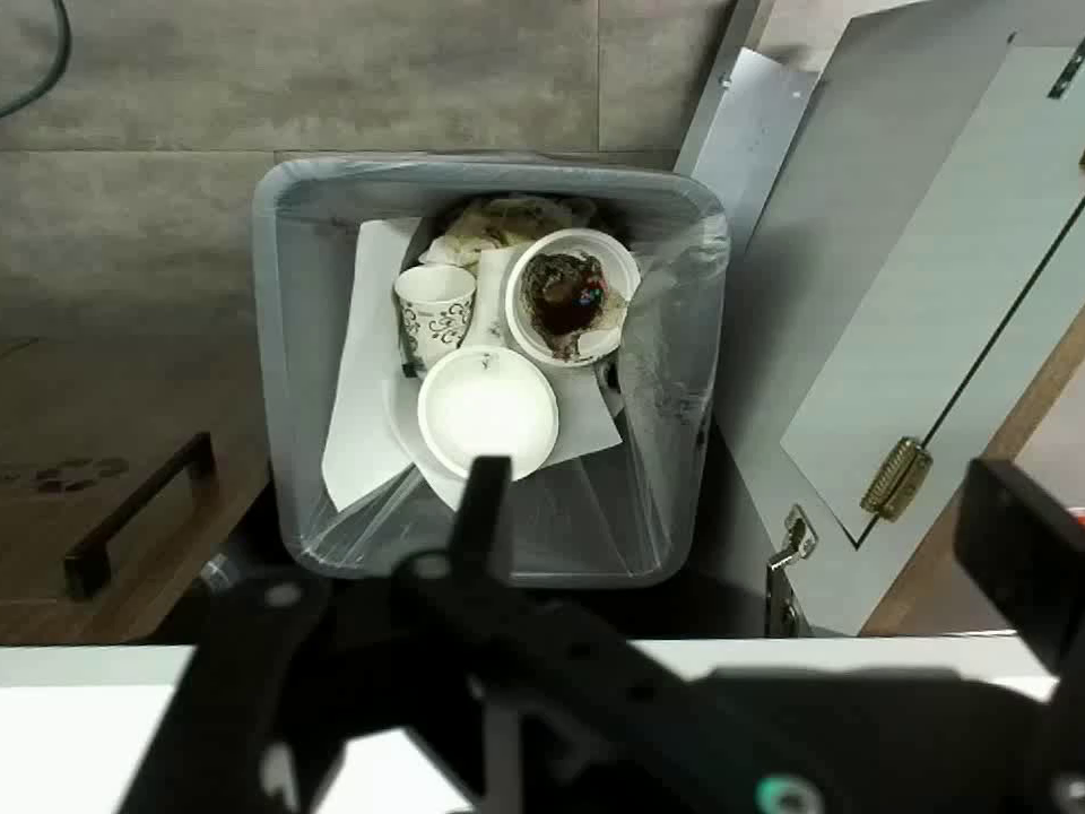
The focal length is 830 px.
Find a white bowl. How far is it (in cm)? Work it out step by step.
Location: (488, 399)
Edges: (417, 413), (557, 413)
Span in pixels = 557 - 417 = 140 px
True span: about 15.6 cm
Distance from the camera = focal length * true span / span in pixels = 830 * 15.6 / 140 = 92.5 cm
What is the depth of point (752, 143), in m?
1.000
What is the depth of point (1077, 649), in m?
0.091
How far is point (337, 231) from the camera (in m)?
0.756
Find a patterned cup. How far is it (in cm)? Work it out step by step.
Location: (433, 286)
Edges: (431, 265), (447, 352)
Span in pixels = sqrt((447 - 431)^2 + (352 - 265)^2) = 88 px
True span: about 10.0 cm
Distance from the camera = focal length * true span / span in pixels = 830 * 10.0 / 88 = 94.3 cm
